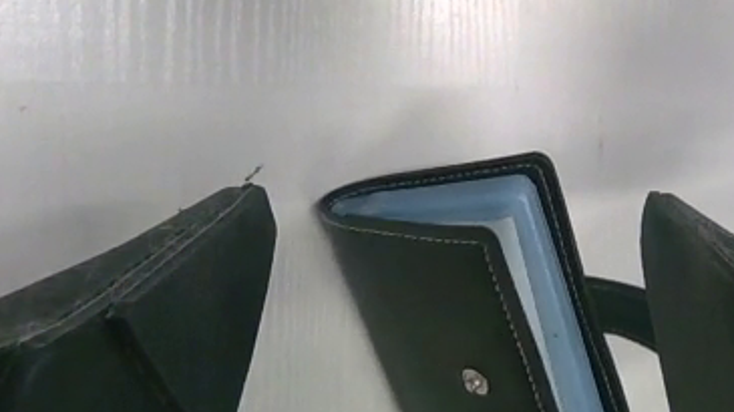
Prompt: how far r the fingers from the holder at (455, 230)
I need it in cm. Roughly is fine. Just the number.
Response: 6

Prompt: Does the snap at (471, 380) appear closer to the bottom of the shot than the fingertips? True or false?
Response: True.

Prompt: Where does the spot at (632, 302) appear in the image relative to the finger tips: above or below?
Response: Below.

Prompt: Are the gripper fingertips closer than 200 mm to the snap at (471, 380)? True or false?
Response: True.

